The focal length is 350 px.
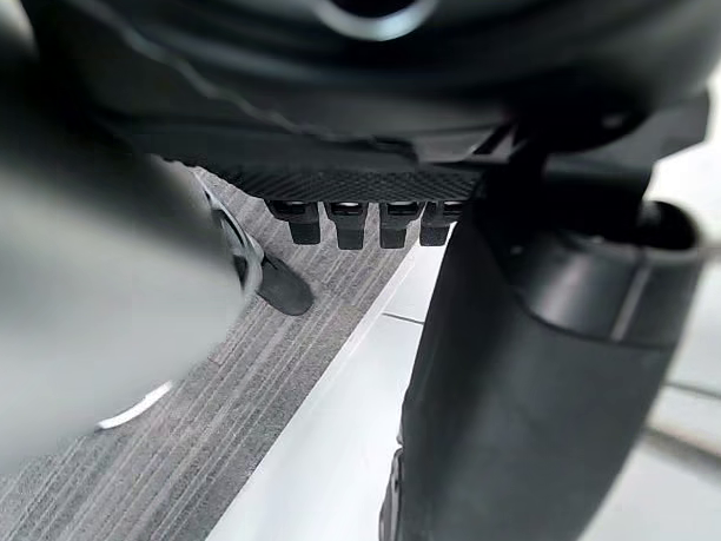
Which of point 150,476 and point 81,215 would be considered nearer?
point 81,215

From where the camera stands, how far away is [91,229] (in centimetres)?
8.8

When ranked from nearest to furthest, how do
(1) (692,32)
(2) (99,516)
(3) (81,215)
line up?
(1) (692,32), (3) (81,215), (2) (99,516)

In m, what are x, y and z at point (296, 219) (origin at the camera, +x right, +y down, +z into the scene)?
(-0.021, -0.017, 0.118)

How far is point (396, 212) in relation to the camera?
0.11m

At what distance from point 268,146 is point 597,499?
80 millimetres

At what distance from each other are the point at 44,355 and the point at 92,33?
7.8 centimetres

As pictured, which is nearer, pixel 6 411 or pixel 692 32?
pixel 692 32

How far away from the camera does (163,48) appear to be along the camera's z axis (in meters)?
0.05

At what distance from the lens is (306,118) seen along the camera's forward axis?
0.181 ft

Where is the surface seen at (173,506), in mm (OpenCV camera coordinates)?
(-328, 414, 612)

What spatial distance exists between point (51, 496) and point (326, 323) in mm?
538

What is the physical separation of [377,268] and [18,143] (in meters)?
0.57

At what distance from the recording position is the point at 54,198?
7.9 centimetres

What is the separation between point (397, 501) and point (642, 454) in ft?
0.38

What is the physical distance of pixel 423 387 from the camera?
0.220 ft

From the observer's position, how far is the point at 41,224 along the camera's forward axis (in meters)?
0.08

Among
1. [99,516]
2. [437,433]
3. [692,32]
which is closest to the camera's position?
[692,32]

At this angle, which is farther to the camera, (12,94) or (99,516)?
(99,516)

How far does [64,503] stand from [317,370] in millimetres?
472

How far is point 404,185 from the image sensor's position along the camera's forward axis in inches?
2.90

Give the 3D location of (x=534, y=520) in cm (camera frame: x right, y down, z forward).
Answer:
(3.0, 4.3, 5.7)

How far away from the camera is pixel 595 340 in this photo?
1.71 inches
